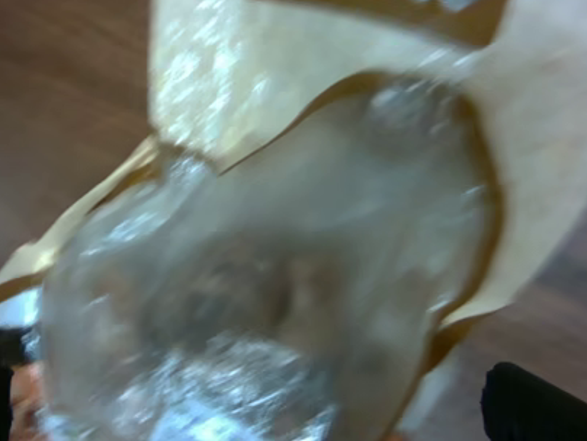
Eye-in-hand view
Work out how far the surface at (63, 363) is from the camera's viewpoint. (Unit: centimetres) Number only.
13.4

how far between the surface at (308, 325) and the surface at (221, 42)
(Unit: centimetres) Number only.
8.0

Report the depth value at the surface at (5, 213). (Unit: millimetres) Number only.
190

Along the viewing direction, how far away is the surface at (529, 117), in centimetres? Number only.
10.8

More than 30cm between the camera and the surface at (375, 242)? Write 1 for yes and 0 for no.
0

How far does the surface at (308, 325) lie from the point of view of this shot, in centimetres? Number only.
12.3

